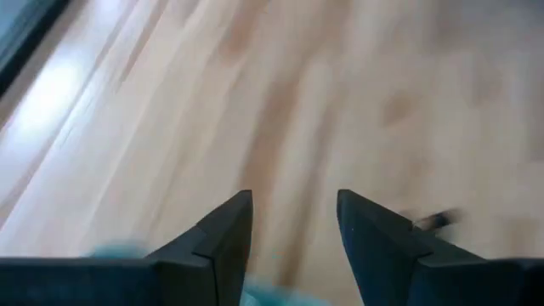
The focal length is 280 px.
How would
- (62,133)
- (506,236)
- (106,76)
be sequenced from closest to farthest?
(506,236) → (62,133) → (106,76)

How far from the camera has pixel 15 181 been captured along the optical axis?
30.7cm

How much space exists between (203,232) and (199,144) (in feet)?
0.852

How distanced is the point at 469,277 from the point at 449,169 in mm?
300

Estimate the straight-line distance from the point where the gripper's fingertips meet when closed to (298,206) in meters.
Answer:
0.184

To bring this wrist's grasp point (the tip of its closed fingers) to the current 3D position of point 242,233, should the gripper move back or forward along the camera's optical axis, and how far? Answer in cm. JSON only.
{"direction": "back", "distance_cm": 2.5}

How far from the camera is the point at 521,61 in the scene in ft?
1.139

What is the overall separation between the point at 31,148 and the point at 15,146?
20 mm

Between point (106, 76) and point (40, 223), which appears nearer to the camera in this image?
point (40, 223)

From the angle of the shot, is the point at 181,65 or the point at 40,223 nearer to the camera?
the point at 40,223

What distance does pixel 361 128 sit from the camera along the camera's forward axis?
1.050ft

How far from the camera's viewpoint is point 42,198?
29.9 centimetres

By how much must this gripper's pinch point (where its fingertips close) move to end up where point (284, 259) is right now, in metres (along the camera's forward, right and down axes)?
(0.161, 0.000, 0.084)

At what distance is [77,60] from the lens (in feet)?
1.199

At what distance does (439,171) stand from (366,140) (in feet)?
0.276

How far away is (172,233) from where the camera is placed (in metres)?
0.282

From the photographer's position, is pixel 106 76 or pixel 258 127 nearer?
pixel 258 127

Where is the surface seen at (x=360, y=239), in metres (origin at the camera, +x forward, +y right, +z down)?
(0.085, 0.027, 0.026)

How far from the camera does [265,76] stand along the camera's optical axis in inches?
13.76

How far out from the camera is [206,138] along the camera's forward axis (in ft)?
1.052

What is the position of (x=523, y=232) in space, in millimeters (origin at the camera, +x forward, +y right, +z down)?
(274, 250, 77)

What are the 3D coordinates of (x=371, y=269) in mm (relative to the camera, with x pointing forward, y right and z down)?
(79, 28, 33)

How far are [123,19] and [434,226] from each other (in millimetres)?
478

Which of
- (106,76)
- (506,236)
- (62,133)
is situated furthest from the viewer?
(106,76)

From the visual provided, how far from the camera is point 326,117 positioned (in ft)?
1.071

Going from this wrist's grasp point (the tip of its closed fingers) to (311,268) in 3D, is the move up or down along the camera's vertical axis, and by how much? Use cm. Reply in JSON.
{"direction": "down", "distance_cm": 9.1}

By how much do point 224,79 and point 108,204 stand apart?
197 mm
